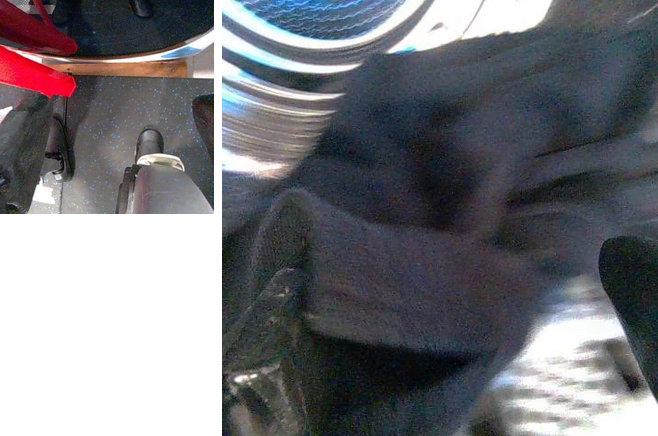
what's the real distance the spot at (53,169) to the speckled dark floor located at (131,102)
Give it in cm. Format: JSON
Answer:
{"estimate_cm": 28.8}
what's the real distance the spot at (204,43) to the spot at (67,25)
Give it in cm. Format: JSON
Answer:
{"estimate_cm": 38.8}
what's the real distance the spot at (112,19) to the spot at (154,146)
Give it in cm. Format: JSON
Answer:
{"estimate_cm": 37.3}
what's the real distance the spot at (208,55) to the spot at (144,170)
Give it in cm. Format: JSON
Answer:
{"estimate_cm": 68.7}
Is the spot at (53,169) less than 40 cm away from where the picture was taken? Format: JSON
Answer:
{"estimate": false}
